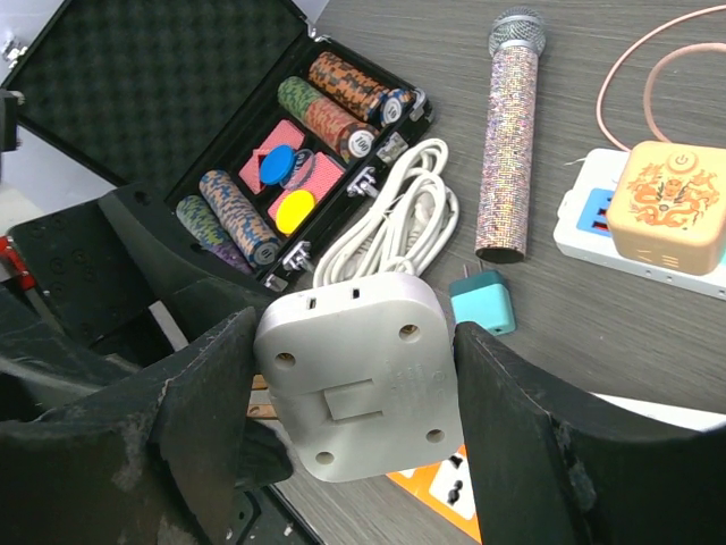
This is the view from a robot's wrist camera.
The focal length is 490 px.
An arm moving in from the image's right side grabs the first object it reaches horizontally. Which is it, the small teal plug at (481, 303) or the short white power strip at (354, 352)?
The small teal plug.

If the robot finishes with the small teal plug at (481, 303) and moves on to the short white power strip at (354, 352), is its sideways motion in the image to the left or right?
Left.

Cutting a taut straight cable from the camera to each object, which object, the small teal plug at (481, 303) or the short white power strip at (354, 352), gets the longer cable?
The small teal plug.

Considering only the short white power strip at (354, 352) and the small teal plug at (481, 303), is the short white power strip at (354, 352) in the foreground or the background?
The foreground.

